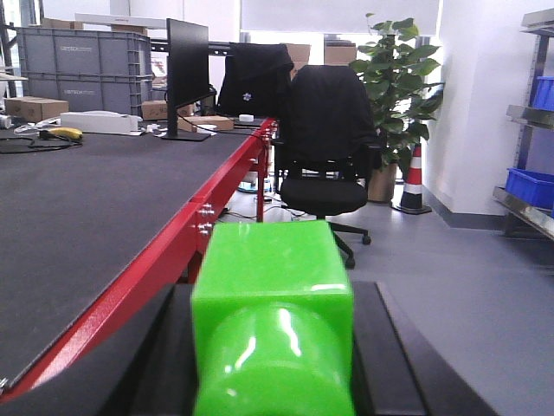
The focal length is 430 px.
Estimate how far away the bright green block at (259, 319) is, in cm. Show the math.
Real span ≈ 3.2 cm
Opposite edges: (193, 320), (352, 318)
Apparent span = √((352 − 193)² + (320 − 318)²) = 159 px
Distance = focal length × real span / apparent span = 430 × 3.2 / 159 = 8.7 cm
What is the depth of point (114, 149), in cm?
158.8
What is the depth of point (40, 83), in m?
2.260
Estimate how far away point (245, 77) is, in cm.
253.1
